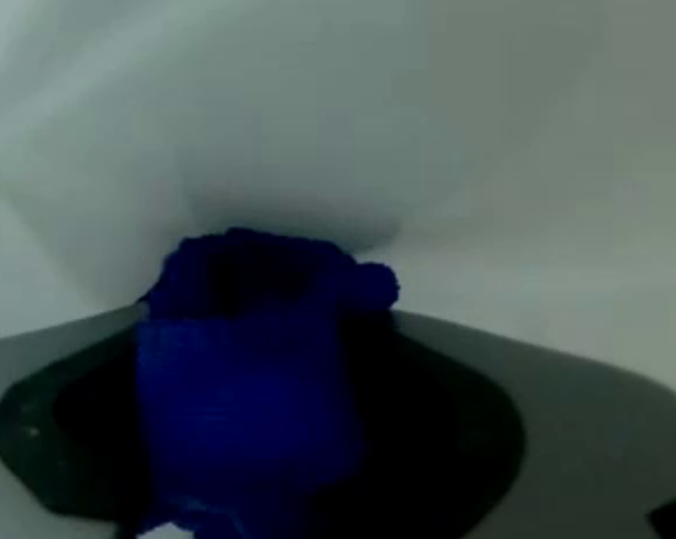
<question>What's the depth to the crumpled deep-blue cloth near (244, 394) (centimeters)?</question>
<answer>6.8 cm.</answer>
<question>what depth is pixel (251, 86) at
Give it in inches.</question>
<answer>The camera is 3.3 in from pixel (251, 86).</answer>
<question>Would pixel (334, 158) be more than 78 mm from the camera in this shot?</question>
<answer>Yep</answer>
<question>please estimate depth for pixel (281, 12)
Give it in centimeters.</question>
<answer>Somewhere near 7.2 cm.</answer>
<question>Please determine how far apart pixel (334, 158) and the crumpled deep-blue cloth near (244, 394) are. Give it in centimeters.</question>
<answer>The distance is about 6.6 cm.</answer>
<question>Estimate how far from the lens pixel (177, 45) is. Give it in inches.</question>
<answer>The camera is 2.9 in from pixel (177, 45).</answer>
